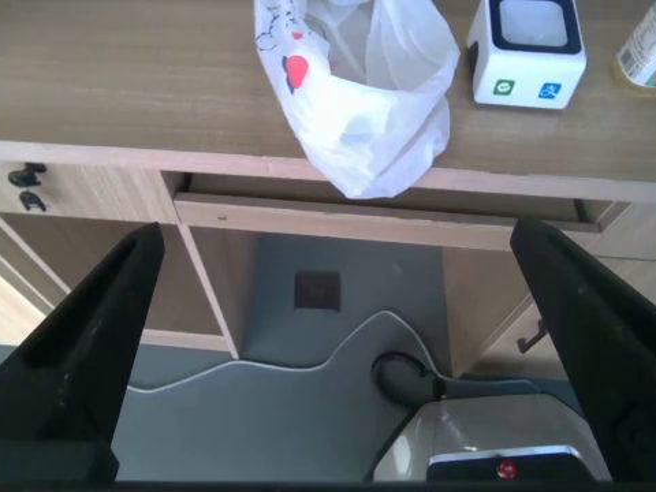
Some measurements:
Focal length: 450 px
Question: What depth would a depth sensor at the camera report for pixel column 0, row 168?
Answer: The camera is 19 inches from pixel column 0, row 168.

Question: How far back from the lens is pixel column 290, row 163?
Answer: Around 18 inches.

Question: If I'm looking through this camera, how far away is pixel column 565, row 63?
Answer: 18 inches, roughly.

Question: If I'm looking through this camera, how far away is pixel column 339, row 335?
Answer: The depth is 44 inches.

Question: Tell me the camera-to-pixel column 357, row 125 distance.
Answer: That's 14 inches.

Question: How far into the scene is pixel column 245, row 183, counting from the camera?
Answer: Roughly 22 inches.

